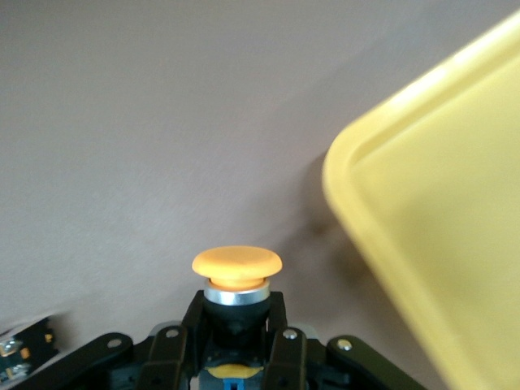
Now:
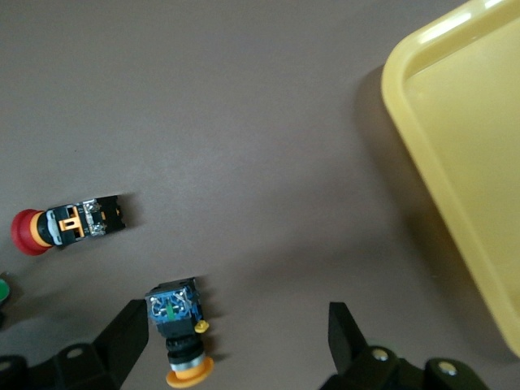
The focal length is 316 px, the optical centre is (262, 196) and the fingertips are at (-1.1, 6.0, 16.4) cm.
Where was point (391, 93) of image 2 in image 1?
[337, 188]
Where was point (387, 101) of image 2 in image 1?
[333, 197]
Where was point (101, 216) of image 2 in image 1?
[22, 355]
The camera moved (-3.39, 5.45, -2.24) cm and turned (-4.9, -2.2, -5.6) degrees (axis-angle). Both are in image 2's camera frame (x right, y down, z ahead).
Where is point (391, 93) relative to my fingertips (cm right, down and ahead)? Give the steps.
Match in image 1: (337, 188)
Lens distortion: small
Corrected for the turn = (337, 188) rotated by (4.9, 2.2, 5.6) degrees = (352, 169)
Parallax in y = 169 − 93 = 76 px
Pixels from centre = 169 − 196 = -27 px
Depth = (focal length × move down − pixels from centre × move ahead) / parallax = (316 × 5.45 − (-27) × (-2.24)) / 76 = (1722.2 − 60.48) / 76 = 1661.72 / 76 = 21.9 cm
Right of the camera = (x − centre x) × depth / focal length = (391 − 262) × 21.9 / 316 = 8.9 cm
Down from the camera = (y − centre y) × depth / focal length = (93 − 196) × 21.9 / 316 = -7.1 cm
From the fingertips = (right, down, depth) − fingertips = (8.9, -7.1, 21.9) − (-1.1, 6.0, 16.4) = (10.0, -13.1, 5.5) cm
Is that point where the fingertips would close? no
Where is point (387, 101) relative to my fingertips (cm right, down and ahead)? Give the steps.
Match in image 1: (333, 197)
Lens distortion: small
Corrected for the turn = (333, 197) rotated by (4.9, 2.2, 5.6) degrees = (347, 177)
Parallax in y = 177 − 101 = 76 px
Pixels from centre = 177 − 196 = -19 px
Depth = (focal length × move down − pixels from centre × move ahead) / parallax = (316 × 5.45 − (-19) × (-2.24)) / 76 = (1722.2 − 42.56) / 76 = 1679.64 / 76 = 22.1 cm
Right of the camera = (x − centre x) × depth / focal length = (387 − 262) × 22.1 / 316 = 8.7 cm
Down from the camera = (y − centre y) × depth / focal length = (101 − 196) × 22.1 / 316 = -6.6 cm
From the fingertips = (right, down, depth) − fingertips = (8.7, -6.6, 22.1) − (-1.1, 6.0, 16.4) = (9.8, -12.6, 5.7) cm
Is that point where the fingertips would close? no
